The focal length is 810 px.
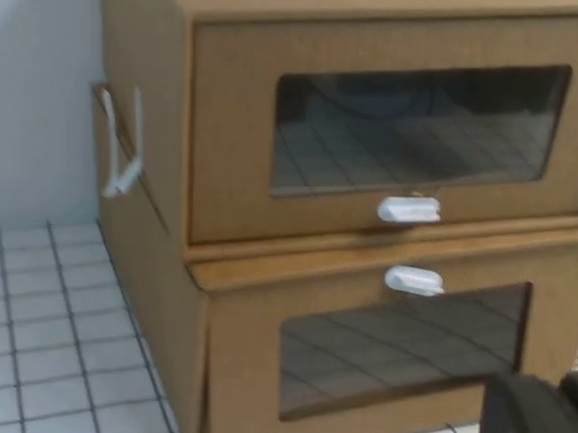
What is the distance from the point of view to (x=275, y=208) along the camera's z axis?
456 mm

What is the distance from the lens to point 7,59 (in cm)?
69.0

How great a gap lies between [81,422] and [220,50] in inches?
10.96

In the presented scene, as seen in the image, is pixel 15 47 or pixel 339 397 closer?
pixel 339 397

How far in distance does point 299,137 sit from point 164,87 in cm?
8.2

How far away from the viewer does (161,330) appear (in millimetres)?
547

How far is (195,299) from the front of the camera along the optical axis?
44.9 cm

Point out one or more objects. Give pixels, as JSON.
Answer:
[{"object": "white cord handle", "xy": [130, 176]}]

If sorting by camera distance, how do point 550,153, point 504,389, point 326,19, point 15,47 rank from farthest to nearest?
point 15,47 → point 550,153 → point 326,19 → point 504,389

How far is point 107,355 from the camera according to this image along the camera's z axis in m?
0.60

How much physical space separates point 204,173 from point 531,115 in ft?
0.65

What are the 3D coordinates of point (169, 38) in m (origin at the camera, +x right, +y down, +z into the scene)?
(-0.063, -0.094, 0.433)

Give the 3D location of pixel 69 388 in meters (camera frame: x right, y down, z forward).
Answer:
(-0.156, 0.122, 0.565)

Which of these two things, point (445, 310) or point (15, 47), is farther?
point (15, 47)

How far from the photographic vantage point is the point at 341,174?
46.9 cm

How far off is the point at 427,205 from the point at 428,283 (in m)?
0.05

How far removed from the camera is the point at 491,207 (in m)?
0.51

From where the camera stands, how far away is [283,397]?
0.50 m
